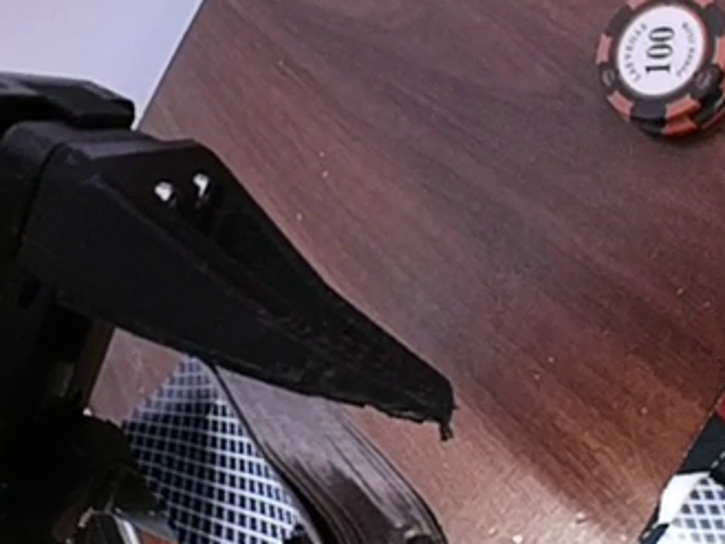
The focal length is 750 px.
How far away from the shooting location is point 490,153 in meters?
0.233

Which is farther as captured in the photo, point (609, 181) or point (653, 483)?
point (609, 181)

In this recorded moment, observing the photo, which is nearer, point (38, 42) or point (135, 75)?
point (38, 42)

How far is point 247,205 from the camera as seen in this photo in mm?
153

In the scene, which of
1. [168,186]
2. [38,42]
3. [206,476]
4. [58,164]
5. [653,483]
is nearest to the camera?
[58,164]

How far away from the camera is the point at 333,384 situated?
4.89 inches

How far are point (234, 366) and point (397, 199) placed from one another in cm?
14.9

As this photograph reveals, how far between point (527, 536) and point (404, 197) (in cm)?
12.0

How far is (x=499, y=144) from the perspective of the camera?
23.0 centimetres

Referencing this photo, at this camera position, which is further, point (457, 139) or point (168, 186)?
point (457, 139)

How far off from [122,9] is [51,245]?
390 millimetres

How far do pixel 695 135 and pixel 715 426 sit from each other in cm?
7.5

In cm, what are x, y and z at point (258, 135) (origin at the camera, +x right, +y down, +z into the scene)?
(-4.7, -6.1, 32.9)

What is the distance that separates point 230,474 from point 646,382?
4.14 inches

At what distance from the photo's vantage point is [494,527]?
20.4 centimetres

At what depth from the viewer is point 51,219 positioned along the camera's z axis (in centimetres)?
10.5

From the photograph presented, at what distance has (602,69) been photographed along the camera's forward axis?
0.194 metres

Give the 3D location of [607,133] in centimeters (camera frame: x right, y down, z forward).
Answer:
(7.0, -3.8, 20.2)

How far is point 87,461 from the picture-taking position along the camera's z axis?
0.162 m

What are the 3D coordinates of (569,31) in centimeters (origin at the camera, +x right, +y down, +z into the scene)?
(6.5, -7.3, 21.6)

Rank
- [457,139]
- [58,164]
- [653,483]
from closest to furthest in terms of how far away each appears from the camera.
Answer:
[58,164], [653,483], [457,139]

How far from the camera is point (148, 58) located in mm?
470

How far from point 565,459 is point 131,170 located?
0.453 ft
